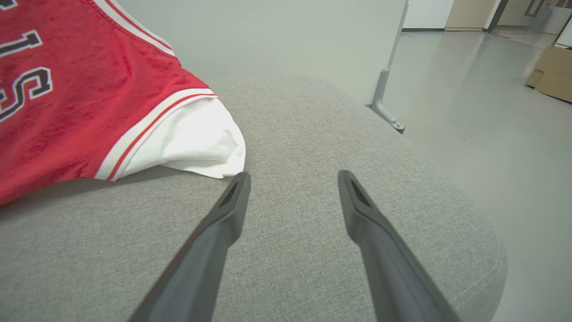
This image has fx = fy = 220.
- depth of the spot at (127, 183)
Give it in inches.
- 8.3 in, roughly.
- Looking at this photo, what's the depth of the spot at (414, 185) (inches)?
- 9.5 in.
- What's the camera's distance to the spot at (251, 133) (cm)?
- Roughly 28.5 cm from the viewpoint.
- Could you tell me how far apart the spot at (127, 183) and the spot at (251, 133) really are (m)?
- Looks like 0.144 m.
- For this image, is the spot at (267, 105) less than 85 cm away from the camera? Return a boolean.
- True
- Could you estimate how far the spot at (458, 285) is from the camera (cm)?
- Approximately 17.3 cm.
